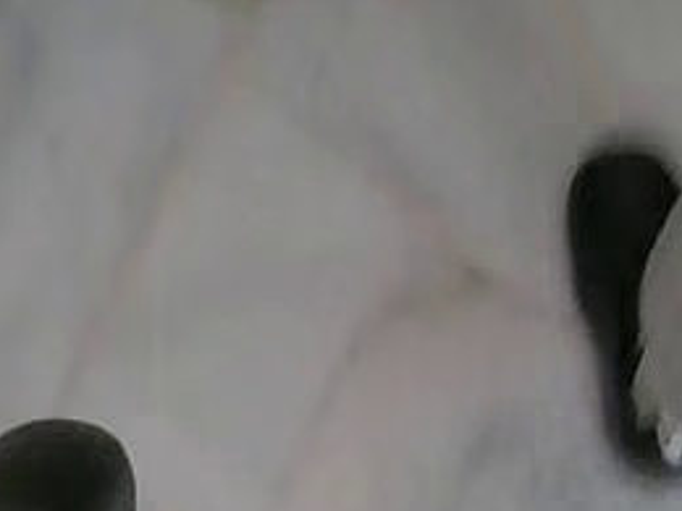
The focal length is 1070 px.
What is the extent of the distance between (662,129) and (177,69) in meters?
0.274

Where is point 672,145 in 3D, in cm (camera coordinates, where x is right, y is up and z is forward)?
(18.4, 6.1, 59.4)

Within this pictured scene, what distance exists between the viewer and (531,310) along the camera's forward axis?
61.2 centimetres

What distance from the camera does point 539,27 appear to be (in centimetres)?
59.6

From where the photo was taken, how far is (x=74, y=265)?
640 mm

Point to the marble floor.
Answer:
(318, 402)

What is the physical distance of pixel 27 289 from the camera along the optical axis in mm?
645

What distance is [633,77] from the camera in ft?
1.944

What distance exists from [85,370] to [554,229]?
29.2 centimetres

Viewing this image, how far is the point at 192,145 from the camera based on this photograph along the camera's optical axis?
24.57 inches

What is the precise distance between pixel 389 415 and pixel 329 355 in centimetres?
5.1

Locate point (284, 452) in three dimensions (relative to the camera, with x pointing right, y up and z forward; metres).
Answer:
(-0.034, -0.119, 0.640)

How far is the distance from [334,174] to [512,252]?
0.111 m

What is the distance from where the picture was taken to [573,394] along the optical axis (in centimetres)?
61.5

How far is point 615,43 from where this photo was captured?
0.592 meters
